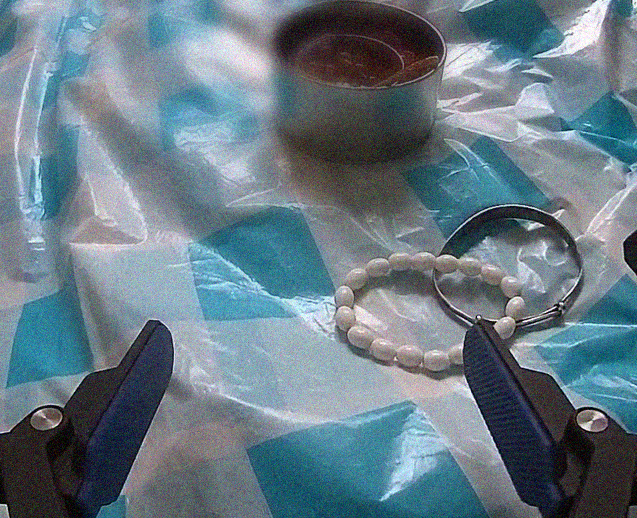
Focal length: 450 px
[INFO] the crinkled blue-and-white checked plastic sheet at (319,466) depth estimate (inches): 4.9
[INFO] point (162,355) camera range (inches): 4.5
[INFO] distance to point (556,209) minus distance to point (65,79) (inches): -3.4
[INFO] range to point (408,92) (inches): 8.0
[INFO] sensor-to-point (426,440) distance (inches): 5.1
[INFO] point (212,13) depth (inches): 12.0
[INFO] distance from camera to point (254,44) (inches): 11.2
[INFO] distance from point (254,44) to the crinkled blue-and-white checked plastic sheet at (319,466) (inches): 10.5
